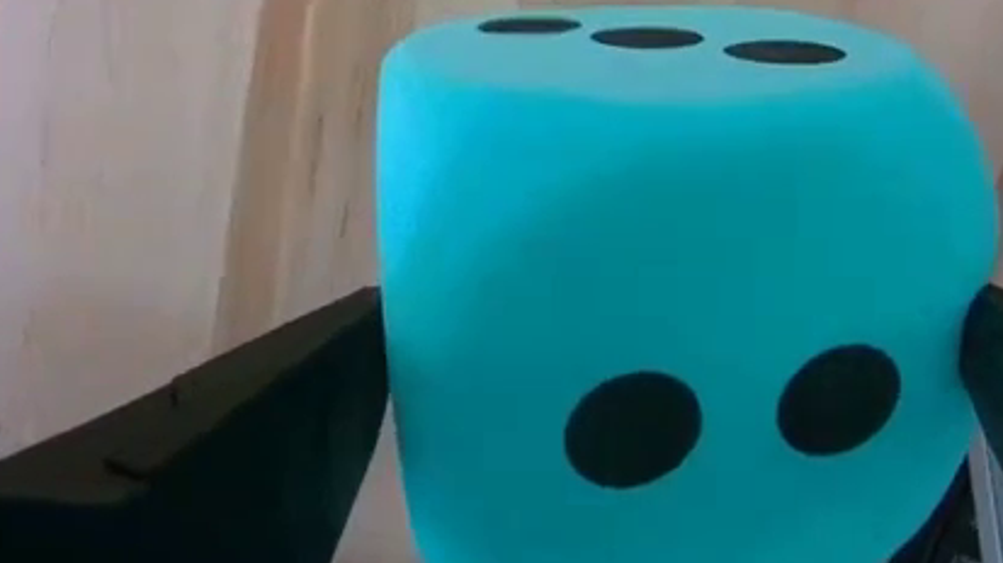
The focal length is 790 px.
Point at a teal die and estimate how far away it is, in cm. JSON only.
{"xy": [661, 195], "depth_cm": 8.0}
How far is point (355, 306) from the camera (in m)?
0.097
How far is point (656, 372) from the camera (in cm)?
8.6
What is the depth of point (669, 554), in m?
0.094
